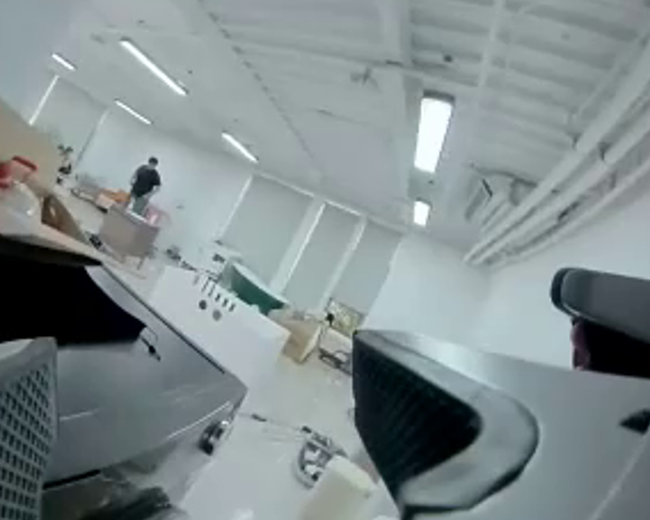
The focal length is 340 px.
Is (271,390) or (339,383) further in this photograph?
(339,383)

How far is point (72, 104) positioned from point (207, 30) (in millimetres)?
4641

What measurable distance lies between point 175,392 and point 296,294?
5872 millimetres

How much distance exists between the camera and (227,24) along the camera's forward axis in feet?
7.708

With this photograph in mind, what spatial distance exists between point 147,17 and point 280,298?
4.443m

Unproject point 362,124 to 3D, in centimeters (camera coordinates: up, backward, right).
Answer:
(136.0, -346.2, 43.6)

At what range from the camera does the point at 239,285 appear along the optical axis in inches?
225.77

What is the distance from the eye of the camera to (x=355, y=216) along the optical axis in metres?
6.234

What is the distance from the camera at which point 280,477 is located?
2064 mm

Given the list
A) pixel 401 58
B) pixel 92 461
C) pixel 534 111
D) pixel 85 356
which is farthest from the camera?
pixel 534 111

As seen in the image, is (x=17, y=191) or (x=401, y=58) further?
(x=401, y=58)

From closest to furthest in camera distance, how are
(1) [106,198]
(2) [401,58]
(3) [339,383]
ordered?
(2) [401,58]
(3) [339,383]
(1) [106,198]

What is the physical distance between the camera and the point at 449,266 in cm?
547.6

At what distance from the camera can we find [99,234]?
4.719 m

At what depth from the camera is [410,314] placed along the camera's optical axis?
554.3 centimetres

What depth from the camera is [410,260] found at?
5.672 meters

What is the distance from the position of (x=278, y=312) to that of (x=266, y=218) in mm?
2042

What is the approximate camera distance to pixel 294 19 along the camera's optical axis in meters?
2.065

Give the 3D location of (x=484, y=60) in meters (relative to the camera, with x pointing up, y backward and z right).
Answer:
(0.929, -1.567, 0.854)

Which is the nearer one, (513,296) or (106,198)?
(513,296)

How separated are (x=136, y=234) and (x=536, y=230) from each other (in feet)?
16.625

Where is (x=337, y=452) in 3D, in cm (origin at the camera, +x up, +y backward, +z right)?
(-145.9, -266.5, 15.0)

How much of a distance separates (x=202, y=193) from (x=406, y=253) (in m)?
3.902
